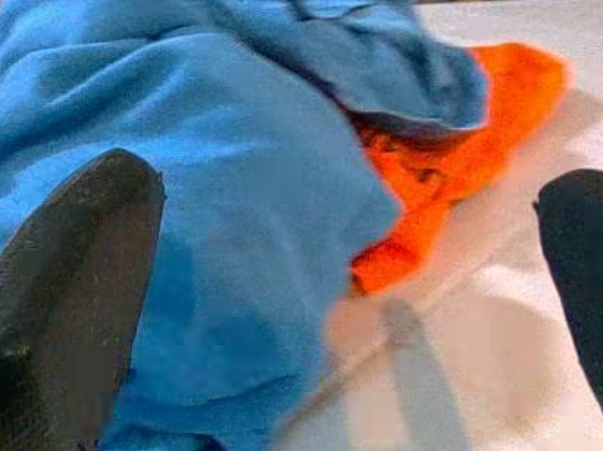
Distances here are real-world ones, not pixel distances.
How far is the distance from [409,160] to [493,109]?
101 mm

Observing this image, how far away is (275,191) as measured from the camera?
0.170 metres

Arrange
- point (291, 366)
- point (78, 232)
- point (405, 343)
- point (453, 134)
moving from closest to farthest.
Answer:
point (78, 232)
point (291, 366)
point (405, 343)
point (453, 134)

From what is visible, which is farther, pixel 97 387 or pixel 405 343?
pixel 405 343

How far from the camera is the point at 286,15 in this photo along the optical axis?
238 millimetres

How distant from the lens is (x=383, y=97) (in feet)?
0.889

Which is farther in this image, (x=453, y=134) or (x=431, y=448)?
(x=453, y=134)

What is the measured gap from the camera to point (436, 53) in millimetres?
287

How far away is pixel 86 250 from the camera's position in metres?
0.073

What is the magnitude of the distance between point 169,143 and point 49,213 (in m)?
0.090

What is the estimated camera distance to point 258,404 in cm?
16.5

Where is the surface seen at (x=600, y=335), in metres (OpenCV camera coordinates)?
(0.043, 0.016, 0.088)

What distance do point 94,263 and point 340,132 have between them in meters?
0.143

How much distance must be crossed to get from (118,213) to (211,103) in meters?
0.091

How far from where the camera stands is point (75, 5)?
0.611 ft

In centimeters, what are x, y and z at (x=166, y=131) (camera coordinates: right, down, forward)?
(-3.8, -2.7, 16.8)

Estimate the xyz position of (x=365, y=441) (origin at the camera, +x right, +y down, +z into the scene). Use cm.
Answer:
(1.9, 6.4, 18.5)

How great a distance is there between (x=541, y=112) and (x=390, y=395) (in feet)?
0.746

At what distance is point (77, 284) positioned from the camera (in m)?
0.070

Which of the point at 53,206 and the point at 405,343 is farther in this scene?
the point at 405,343

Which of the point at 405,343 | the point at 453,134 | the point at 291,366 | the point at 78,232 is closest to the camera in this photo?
the point at 78,232

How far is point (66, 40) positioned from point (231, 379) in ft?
0.374

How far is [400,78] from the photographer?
0.278 m
